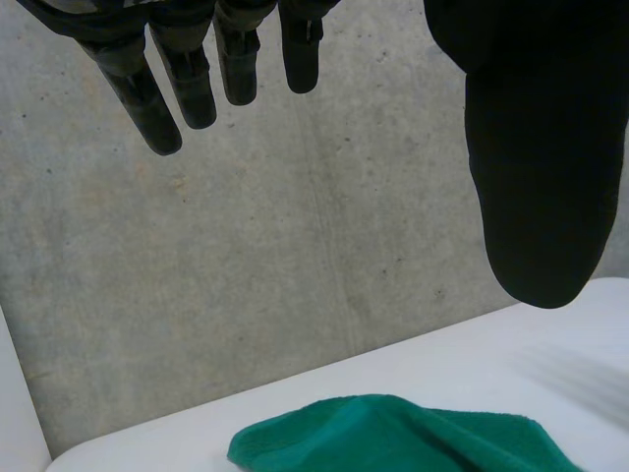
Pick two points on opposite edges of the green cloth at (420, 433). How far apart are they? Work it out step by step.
Real span ≈ 39.3 cm
Edges: (238, 433), (545, 433)
Span in the image = 545 - 238 = 307 px
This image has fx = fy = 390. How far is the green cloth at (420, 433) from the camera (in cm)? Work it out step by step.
Depth = focal length * real span / span in the image = 390 * 39.3 / 307 = 49.9 cm
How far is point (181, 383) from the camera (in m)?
0.71
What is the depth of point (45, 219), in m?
0.64
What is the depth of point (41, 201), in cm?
63.4
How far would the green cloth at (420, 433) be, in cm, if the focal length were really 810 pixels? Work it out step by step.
Depth = focal length * real span / span in the image = 810 * 39.3 / 307 = 103.7 cm
